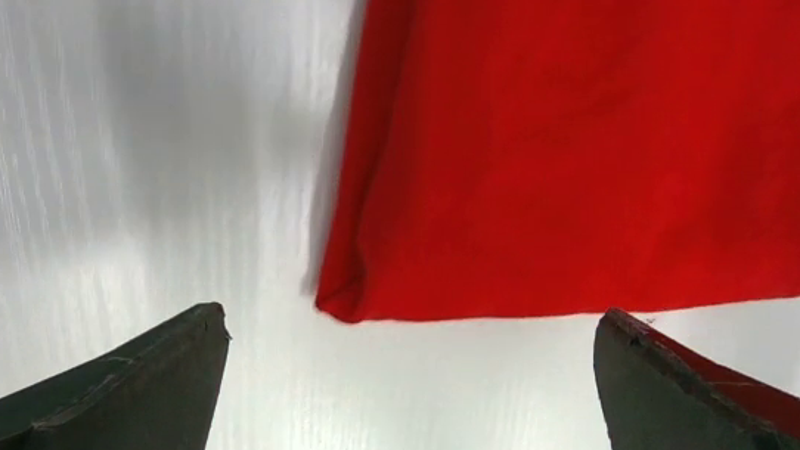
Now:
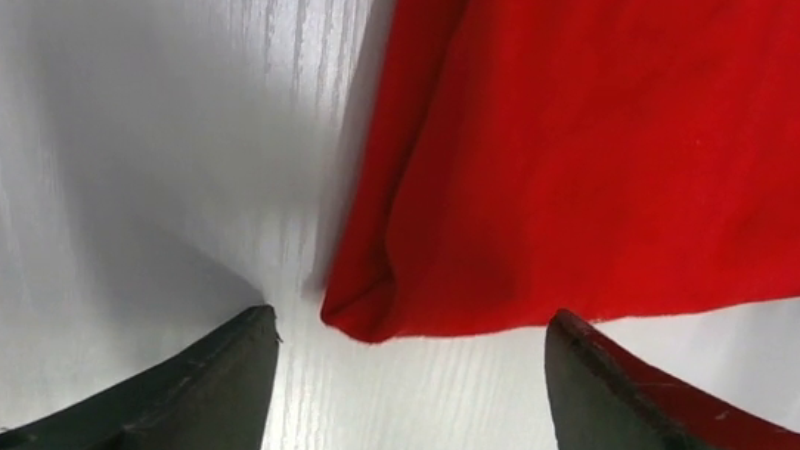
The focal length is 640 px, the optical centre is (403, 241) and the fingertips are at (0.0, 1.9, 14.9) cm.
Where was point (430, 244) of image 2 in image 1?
[394, 242]
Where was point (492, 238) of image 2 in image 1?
[444, 238]
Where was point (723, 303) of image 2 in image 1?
[673, 304]
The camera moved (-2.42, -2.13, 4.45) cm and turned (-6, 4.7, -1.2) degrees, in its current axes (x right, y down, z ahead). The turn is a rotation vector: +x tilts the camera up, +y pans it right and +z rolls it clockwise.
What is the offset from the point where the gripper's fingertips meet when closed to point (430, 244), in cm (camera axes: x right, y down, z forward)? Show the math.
Same point in image 1: (394, 242)
Lens distortion: small
Corrected for the turn = (394, 242) rotated by (6, -4.7, 1.2) degrees = (342, 174)
Disparity in x = 342 - 430 = -88 px
Pixels from centre = 342 - 403 = -61 px
Depth = (focal length × move right - pixels from centre × move ahead) / disparity = (640 × (-2.42) - (-61) × 4.45) / (-88) = (-1548.8 - (-271.45)) / (-88) = -1277.35 / (-88) = 14.5 cm
Right of the camera = (x - centre x) × depth / focal length = (430 - 403) × 14.5 / 640 = 0.6 cm
Down from the camera = (y - centre y) × depth / focal length = (244 - 241) × 14.5 / 640 = 0.1 cm
Offset = (right, down, depth) - fingertips = (0.6, 0.1, 14.5) - (0.0, 1.9, 14.9) = (0.6, -1.8, -0.4) cm
Between the fingers? maybe
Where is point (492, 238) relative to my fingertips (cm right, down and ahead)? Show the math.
Same point in image 1: (444, 238)
Lens distortion: small
Corrected for the turn = (444, 238) rotated by (6, -4.7, 1.2) degrees = (392, 171)
Disparity in x = 392 - 492 = -100 px
Pixels from centre = 392 - 403 = -11 px
Depth = (focal length × move right - pixels from centre × move ahead) / disparity = (640 × (-2.42) - (-11) × 4.45) / (-100) = (-1548.8 - (-48.95)) / (-100) = -1499.85 / (-100) = 15.0 cm
Right of the camera = (x - centre x) × depth / focal length = (492 - 403) × 15.0 / 640 = 2.1 cm
Down from the camera = (y - centre y) × depth / focal length = (238 - 241) × 15.0 / 640 = -0.1 cm
Offset = (right, down, depth) - fingertips = (2.1, -0.1, 15.0) - (0.0, 1.9, 14.9) = (2.1, -2.0, 0.1) cm
Between the fingers? no
